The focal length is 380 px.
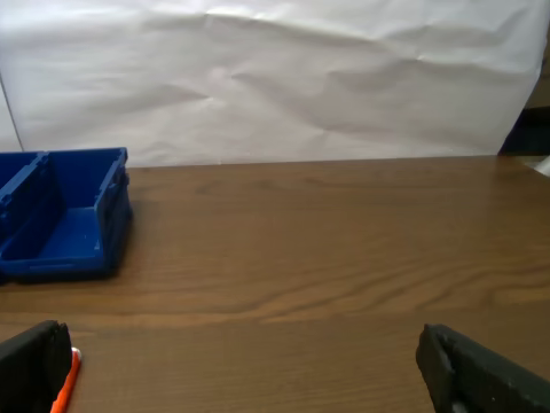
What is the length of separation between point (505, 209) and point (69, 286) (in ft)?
1.77

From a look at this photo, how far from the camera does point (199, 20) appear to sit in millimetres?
487

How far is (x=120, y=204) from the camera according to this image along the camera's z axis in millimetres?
412

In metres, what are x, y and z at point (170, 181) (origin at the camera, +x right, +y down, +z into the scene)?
(-0.158, -0.037, 0.554)

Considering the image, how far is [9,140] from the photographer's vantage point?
521 mm

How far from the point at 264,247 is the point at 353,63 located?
0.32 m

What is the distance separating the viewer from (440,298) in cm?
36.1

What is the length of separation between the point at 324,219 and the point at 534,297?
22.3cm

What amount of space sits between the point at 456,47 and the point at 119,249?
0.55 metres

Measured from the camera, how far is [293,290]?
361mm

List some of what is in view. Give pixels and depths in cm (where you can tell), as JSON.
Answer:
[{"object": "orange box", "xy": [70, 373]}, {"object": "tray", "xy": [55, 218], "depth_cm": 43.4}]

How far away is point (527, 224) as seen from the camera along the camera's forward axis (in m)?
0.49

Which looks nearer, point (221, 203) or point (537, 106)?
point (221, 203)

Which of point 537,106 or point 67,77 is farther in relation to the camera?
point 537,106

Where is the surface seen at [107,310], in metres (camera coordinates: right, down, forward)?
(-0.150, 0.093, 0.324)

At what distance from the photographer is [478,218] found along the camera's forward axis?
498mm

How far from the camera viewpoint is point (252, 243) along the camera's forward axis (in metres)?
0.42
